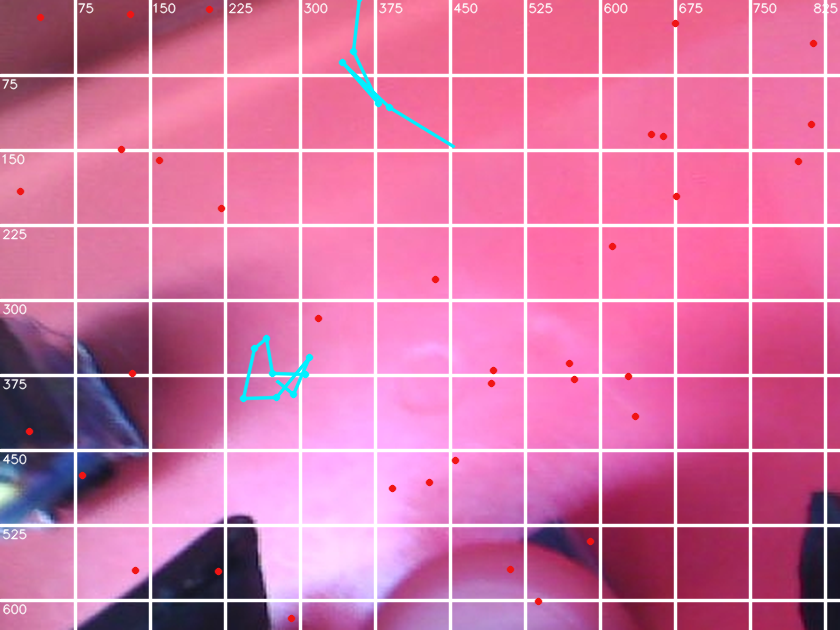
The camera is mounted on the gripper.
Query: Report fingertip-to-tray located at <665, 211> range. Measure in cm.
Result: 9.2
